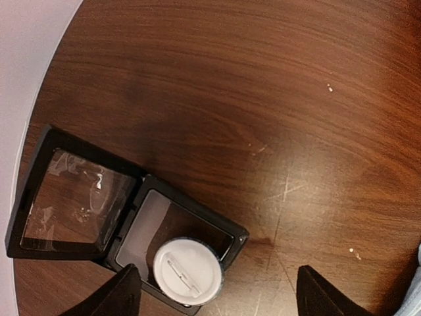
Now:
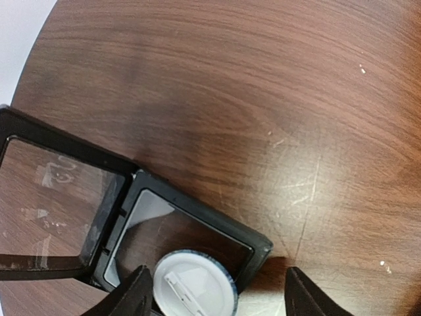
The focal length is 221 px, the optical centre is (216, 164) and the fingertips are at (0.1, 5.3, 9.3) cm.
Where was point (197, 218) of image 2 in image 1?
[192, 212]
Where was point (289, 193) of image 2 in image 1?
[266, 191]
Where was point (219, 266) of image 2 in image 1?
[209, 249]
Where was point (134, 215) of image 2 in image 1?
[142, 209]
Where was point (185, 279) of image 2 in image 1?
[183, 260]
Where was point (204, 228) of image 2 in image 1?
[198, 220]
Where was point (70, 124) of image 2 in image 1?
[89, 137]
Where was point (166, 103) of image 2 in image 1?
[168, 121]
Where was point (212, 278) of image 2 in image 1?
[204, 259]
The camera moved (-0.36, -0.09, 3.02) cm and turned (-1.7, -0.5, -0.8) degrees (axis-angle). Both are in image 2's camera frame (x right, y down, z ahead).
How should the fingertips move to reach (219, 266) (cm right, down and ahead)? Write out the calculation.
Match in image 1: (209, 249)
Lens distortion: too large to triangulate
Depth by eye ≈ 8.7 cm
Right of the camera ≈ 0.1 cm
Down from the camera ≈ 4.3 cm
From the fingertips = (right, down, depth) - fingertips = (0.1, 4.3, 8.7) - (0.1, 5.3, 9.3) = (0.0, -1.0, -0.6) cm
Between the fingers? maybe
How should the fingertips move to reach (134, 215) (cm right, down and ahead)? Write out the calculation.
Match in image 1: (142, 209)
Lens distortion: small
With the camera's turn undone = (142, 209) rotated by (1.7, 0.5, 0.8) degrees = (144, 201)
Shift in y = 201 - 215 = -14 px
Pixels from centre = 201 - 164 = 37 px
Depth = (focal length × move down - pixels from centre × move ahead) / shift = (221 × (-0.09) - 37 × 3.02) / (-14) = (-19.89 - 111.74) / (-14) = -131.63 / (-14) = 9.4 cm
Right of the camera ≈ -3.7 cm
Down from the camera ≈ 2.3 cm
From the fingertips = (right, down, depth) - fingertips = (-3.7, 2.3, 9.4) - (0.1, 5.3, 9.3) = (-3.8, -3.0, 0.1) cm
Between the fingers? no
